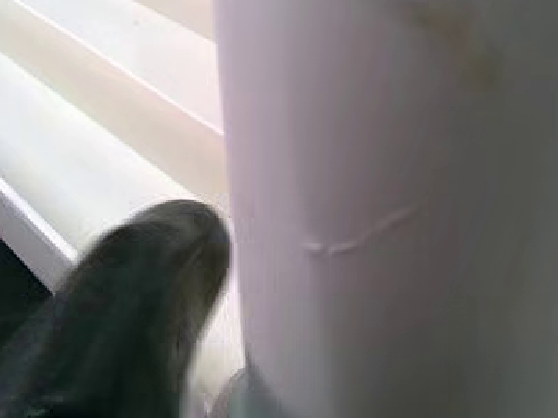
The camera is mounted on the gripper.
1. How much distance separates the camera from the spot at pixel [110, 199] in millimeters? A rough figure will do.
165 mm
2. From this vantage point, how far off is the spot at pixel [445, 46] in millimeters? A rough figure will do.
45 mm
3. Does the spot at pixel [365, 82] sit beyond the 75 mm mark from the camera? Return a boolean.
False
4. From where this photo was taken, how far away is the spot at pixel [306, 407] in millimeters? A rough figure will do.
64 mm
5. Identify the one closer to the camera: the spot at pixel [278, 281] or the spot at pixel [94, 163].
The spot at pixel [278, 281]
